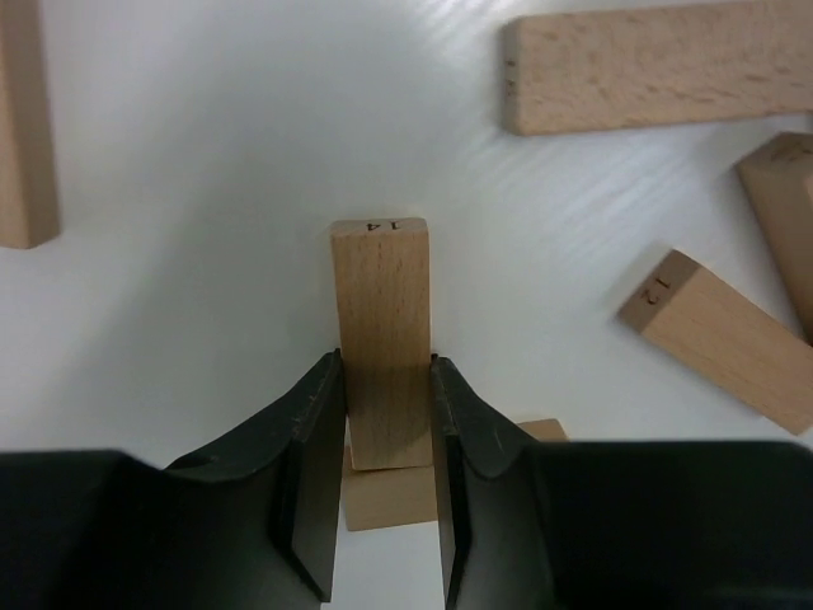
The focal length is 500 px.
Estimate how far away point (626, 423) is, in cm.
16.9
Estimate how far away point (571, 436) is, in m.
0.170
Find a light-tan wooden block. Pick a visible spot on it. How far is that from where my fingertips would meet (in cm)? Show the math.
Where the fingertips would meet: at (388, 367), depth ~ 14.9 cm
Light-tan wooden block: at (684, 308), depth ~ 13.7 cm
Ahead = object depth - fingertip depth = 13.7 - 14.9 = -1.2 cm
Right of the fingertips ~ 8.2 cm
Down from the fingertips ~ -1.8 cm
Total distance = sqrt(ahead**2 + right**2 + down**2) = sqrt((-1.2)**2 + 8.2**2 + (-1.8)**2) = 8.5 cm
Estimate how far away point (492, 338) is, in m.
0.151
